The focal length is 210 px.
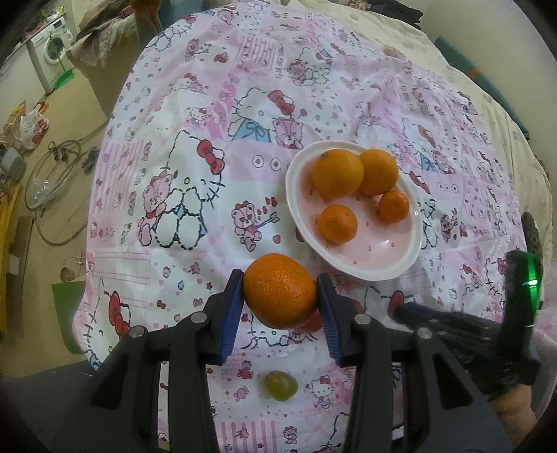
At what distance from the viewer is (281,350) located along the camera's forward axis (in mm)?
185

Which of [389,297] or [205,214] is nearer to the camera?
[205,214]

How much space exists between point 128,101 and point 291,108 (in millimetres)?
258

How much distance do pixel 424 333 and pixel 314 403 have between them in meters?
0.17

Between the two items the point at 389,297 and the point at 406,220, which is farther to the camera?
the point at 406,220

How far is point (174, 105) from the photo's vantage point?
24.0 cm

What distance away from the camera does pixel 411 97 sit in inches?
15.04

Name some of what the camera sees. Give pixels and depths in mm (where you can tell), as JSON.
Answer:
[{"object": "plastic bag", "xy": [33, 127]}, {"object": "green bag", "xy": [68, 307]}, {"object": "white washer", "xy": [52, 48]}, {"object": "pink cartoon-cat sheet", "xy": [195, 146], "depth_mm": 219}, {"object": "green grape", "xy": [280, 385], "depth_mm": 154}, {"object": "cloth", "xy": [195, 194], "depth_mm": 200}]

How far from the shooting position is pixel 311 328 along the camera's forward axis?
187mm

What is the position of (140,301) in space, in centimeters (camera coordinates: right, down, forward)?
(-13.1, 7.2, 16.1)

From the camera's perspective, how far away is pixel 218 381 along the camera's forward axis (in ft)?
0.51

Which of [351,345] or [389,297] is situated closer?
[351,345]

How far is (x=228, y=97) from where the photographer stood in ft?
0.92

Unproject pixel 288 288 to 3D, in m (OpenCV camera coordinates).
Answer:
(0.004, 0.031, 0.099)

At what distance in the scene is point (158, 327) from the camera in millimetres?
156

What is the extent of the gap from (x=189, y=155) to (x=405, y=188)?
295mm

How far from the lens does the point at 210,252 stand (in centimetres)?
19.0

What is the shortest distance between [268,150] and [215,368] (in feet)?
0.82
